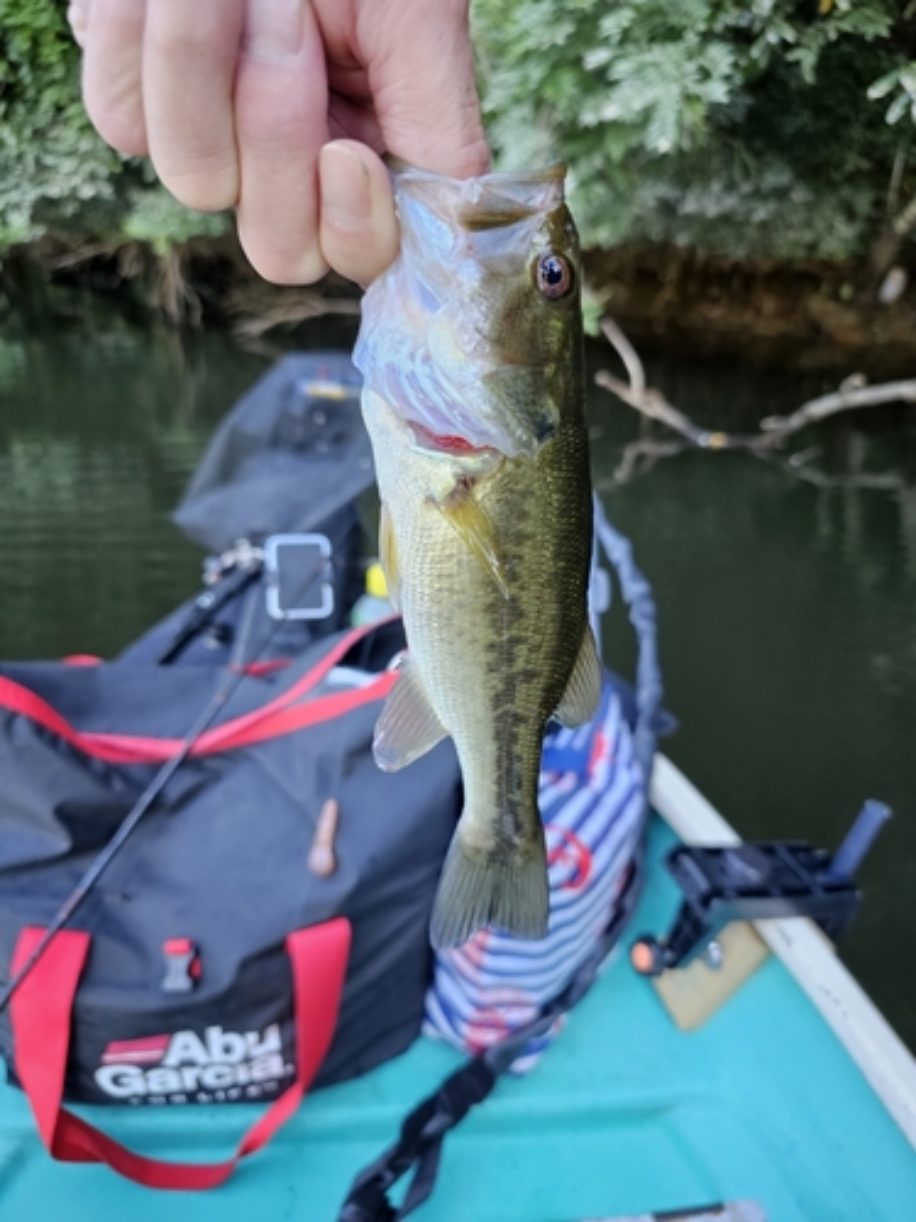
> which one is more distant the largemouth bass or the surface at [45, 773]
surface at [45, 773]
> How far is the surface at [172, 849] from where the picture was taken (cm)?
45.6
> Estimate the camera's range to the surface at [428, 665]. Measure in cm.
32.8
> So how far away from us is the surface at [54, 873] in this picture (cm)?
44.3
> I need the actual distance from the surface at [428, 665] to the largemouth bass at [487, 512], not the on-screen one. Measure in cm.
4.8
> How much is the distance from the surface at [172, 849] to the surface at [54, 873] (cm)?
4.5
